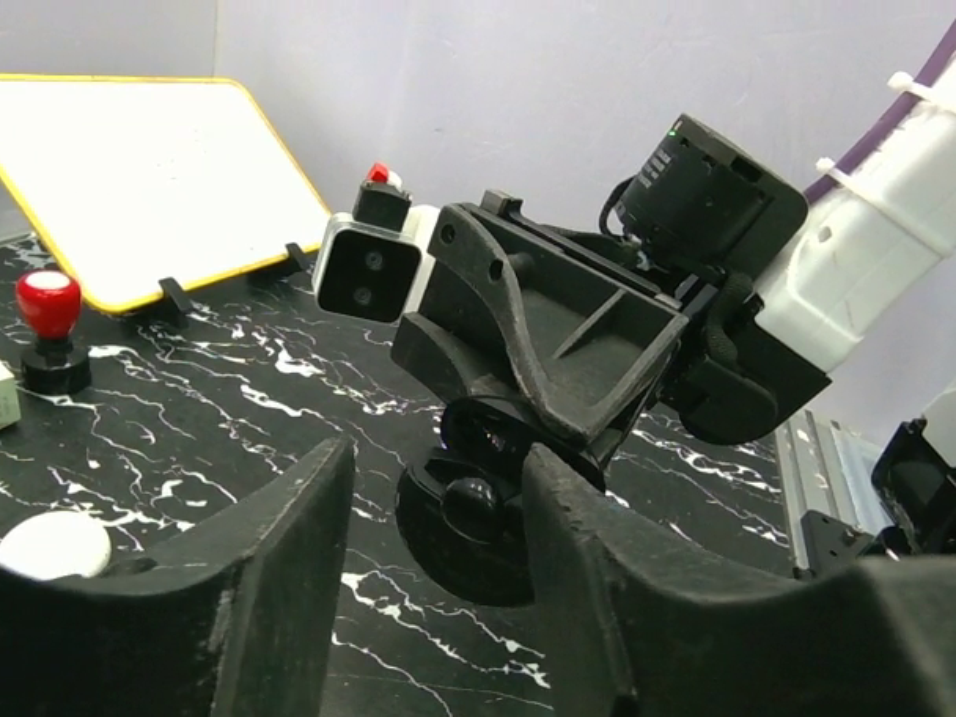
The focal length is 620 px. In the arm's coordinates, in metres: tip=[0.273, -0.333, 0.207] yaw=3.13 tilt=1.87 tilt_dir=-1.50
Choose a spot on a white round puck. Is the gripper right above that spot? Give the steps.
White round puck: pixel (60, 543)
Spot straight below the gripper: (423, 491)
Offset right in the image ≈ -0.147 m
Offset up in the image ≈ 0.096 m (measured parallel to the ground, though from here the point appears below the landing spot)
Image right, in the arm's axes = (cos(yaw), sin(yaw)) = (cos(3.13), sin(3.13)) = (-1.000, 0.012)
Image up, in the arm's axes = (-sin(yaw), cos(yaw)) = (-0.012, -1.000)
Move = offset right * image right + offset up * image up = -0.147 * (-1.000, 0.012) + 0.096 * (-0.012, -1.000) = (0.146, -0.098) m
Goal = tip + move = (0.273, -0.333) + (0.146, -0.098) = (0.419, -0.431) m
Distance to move = sqrt(0.146^2 + (-0.098)^2) = 0.176 m
Lined up (within 0.02 m)? 0.176 >= 0.02, so no
